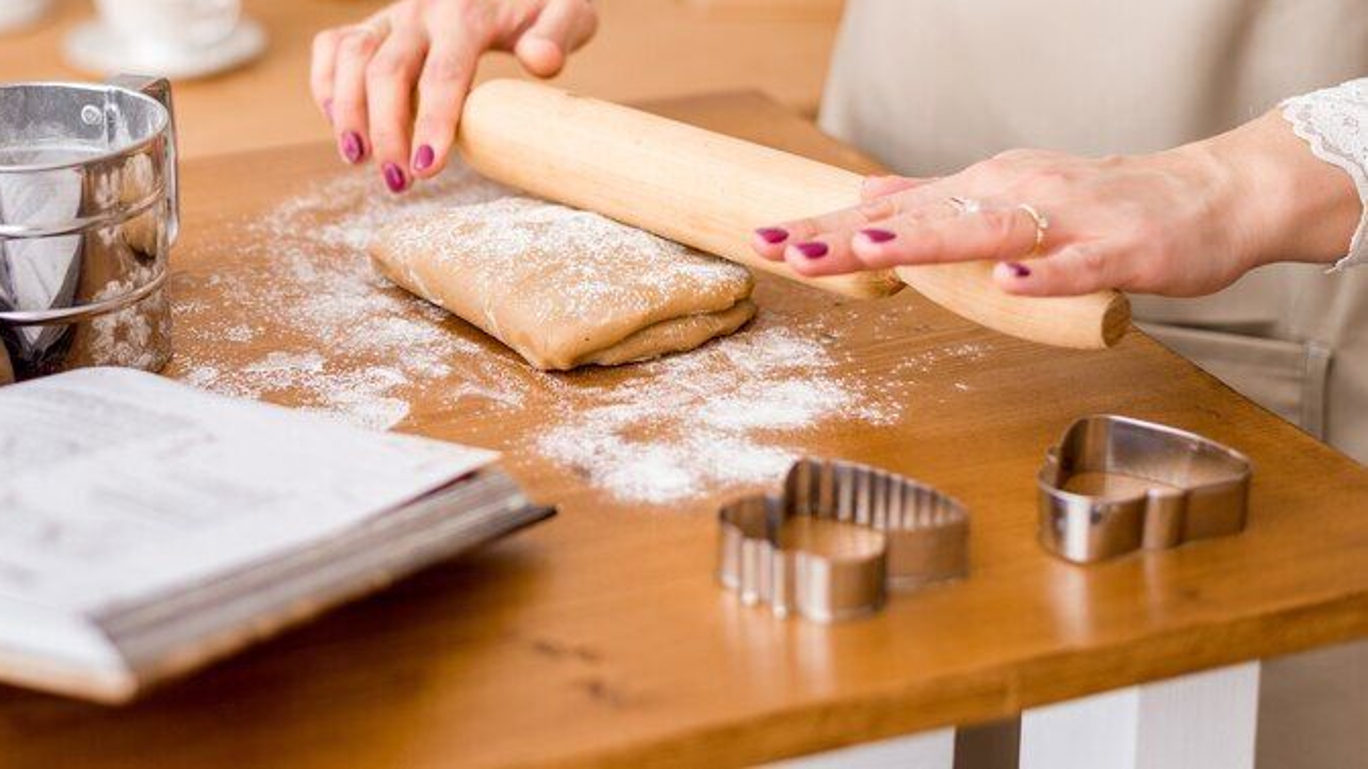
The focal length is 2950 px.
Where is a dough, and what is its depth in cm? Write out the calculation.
Pixel: (565, 280)
Endpoints: (370, 247), (753, 313)
Size in pixels = sqrt((753 - 370)^2 + (313 - 247)^2) = 389 px
Actual size: about 16.4 cm
Depth = focal length * actual size / size in pixels = 2950 * 16.4 / 389 = 124.4 cm
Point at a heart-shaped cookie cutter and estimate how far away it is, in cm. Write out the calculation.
Pixel: (847, 578)
Endpoints: (718, 553), (967, 527)
Size in pixels = sqrt((967 - 718)^2 + (553 - 527)^2) = 250 px
Actual size: about 9.2 cm
Depth = focal length * actual size / size in pixels = 2950 * 9.2 / 250 = 108.6 cm
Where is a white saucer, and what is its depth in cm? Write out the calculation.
Pixel: (160, 58)
Endpoints: (62, 52), (264, 52)
Size in pixels = 264 - 62 = 202 px
Actual size: about 12.8 cm
Depth = focal length * actual size / size in pixels = 2950 * 12.8 / 202 = 186.9 cm
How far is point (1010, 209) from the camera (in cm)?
115.2
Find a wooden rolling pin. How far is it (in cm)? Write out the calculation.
Pixel: (728, 202)
Endpoints: (465, 111), (1120, 331)
Size in pixels = sqrt((1120 - 465)^2 + (331 - 111)^2) = 691 px
Actual size: about 29.7 cm
Depth = focal length * actual size / size in pixels = 2950 * 29.7 / 691 = 126.8 cm
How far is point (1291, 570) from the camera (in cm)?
108.7
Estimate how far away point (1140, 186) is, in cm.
116.8
